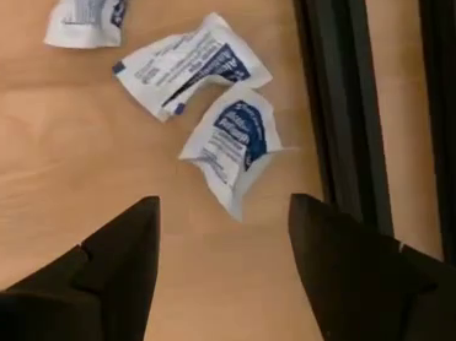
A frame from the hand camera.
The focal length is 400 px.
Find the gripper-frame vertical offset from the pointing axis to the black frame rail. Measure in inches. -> 1.1 inches up
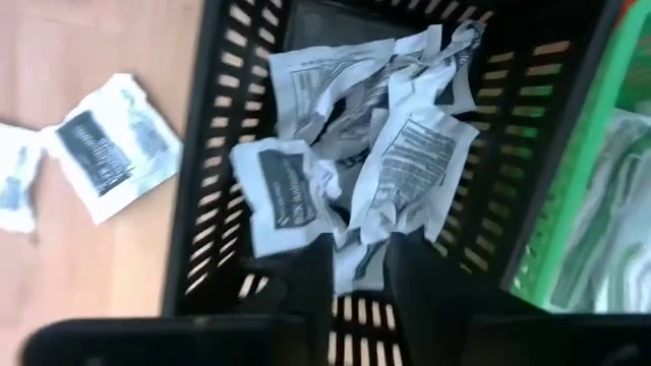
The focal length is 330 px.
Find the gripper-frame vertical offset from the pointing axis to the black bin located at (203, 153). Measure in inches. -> 1.2 inches up
